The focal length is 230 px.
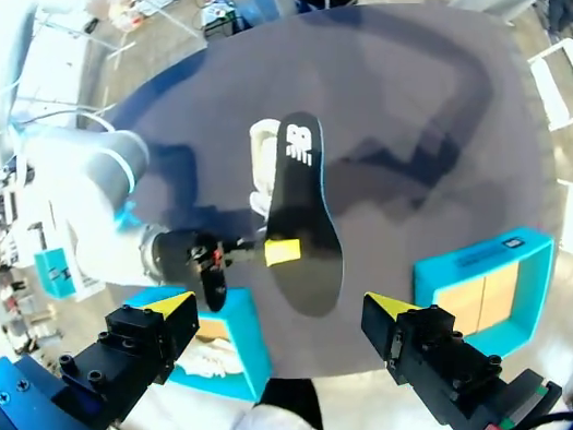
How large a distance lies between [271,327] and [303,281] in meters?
0.375

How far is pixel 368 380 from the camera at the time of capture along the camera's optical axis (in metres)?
1.360

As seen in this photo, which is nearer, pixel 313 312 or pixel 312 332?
pixel 313 312

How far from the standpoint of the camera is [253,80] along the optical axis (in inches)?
18.47

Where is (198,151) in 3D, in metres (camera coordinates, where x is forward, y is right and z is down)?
(0.525, -0.218, -0.157)

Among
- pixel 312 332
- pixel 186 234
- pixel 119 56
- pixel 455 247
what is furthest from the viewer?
pixel 119 56

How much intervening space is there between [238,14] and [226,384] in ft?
4.921

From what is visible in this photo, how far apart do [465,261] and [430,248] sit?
3.69 inches

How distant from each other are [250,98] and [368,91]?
26.5 cm

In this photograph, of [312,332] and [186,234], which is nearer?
[186,234]

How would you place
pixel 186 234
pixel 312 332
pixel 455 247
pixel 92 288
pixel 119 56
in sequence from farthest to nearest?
pixel 119 56, pixel 92 288, pixel 312 332, pixel 455 247, pixel 186 234

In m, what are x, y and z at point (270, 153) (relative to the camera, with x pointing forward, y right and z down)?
(0.412, -0.030, -0.113)

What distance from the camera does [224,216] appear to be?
537 millimetres

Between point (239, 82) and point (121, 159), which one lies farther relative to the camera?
point (239, 82)

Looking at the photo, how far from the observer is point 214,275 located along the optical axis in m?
0.271

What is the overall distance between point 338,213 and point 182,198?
38.8cm

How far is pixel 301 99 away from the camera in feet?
1.497

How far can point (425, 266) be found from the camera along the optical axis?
425 millimetres

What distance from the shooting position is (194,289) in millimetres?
258

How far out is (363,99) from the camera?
43.0 cm

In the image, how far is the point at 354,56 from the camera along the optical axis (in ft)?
1.360

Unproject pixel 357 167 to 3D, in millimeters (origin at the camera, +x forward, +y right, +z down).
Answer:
(458, 148, -98)

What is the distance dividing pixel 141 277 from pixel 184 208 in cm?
31.5
